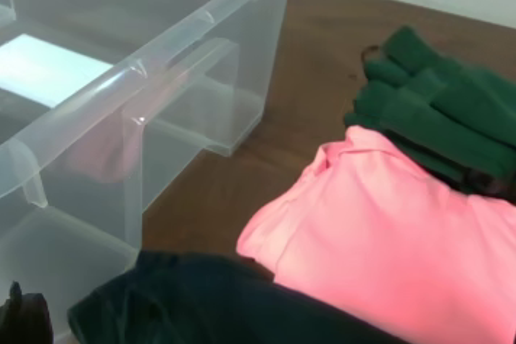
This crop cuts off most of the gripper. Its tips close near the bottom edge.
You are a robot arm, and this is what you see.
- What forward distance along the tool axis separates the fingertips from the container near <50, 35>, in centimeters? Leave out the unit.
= 37.2
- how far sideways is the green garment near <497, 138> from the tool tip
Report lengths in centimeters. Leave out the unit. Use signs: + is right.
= 12.7
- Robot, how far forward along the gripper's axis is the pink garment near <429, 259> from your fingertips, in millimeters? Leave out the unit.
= 138
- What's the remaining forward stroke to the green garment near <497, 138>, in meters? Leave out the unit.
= 0.190
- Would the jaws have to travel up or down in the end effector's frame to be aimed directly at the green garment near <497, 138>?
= down
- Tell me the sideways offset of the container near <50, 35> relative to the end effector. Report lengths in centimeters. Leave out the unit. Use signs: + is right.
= -21.9
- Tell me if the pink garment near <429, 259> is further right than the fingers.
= yep
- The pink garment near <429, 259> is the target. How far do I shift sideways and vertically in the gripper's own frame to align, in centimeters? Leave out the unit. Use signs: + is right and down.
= [7.8, 8.1]
